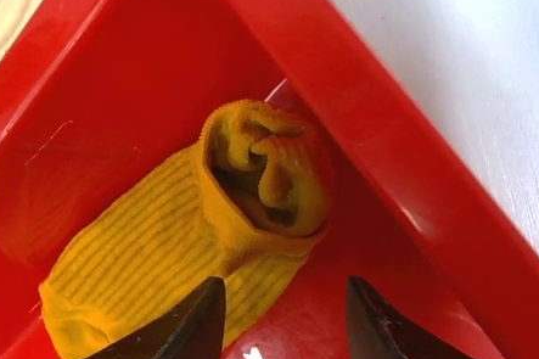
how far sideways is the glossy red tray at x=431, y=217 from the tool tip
1.0 inches right
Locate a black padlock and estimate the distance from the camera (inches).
There isn't a black padlock in this view.
